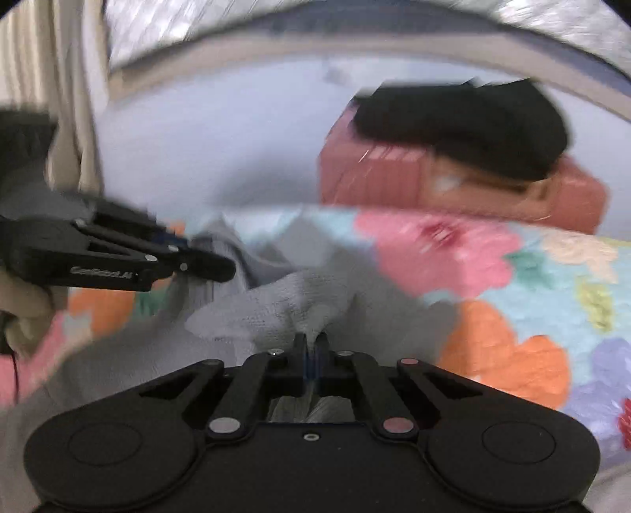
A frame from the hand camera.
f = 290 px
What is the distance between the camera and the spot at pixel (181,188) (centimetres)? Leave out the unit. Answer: 78.1
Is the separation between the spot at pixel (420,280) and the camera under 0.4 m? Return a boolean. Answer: true
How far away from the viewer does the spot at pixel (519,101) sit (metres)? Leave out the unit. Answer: 0.257
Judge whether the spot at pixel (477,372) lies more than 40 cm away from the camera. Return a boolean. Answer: false
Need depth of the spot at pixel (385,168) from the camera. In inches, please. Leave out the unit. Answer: 12.2
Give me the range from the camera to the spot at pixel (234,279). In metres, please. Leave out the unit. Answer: 0.181
